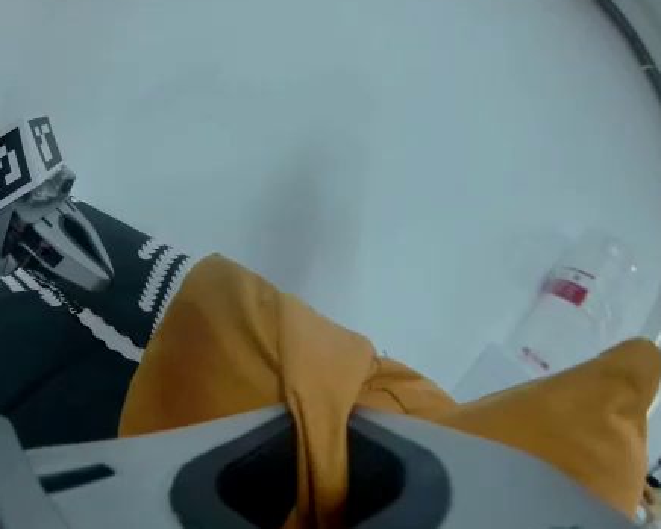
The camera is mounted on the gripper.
Q: How far is pixel (x=214, y=229) from where the picture was taken? Reply in plain English.
A: Depth: 588 mm.
Q: Distance between pixel (x=159, y=135) and pixel (x=360, y=135) please
Reply in plain English.
A: roughly 550 mm
Q: Is it the case that pixel (x=376, y=118) lies farther from the camera than pixel (x=404, y=353)?
A: no
Q: Could you estimate how far pixel (x=360, y=135) is from the camera? Reply in plain English.
A: 552 mm, roughly.
Q: what depth is pixel (x=267, y=220) at
Reply in plain English.
A: It's roughly 590 mm from the lens.
Q: Find the distance between pixel (x=149, y=217) and the camera. Reply in plain English.
A: Around 568 mm.
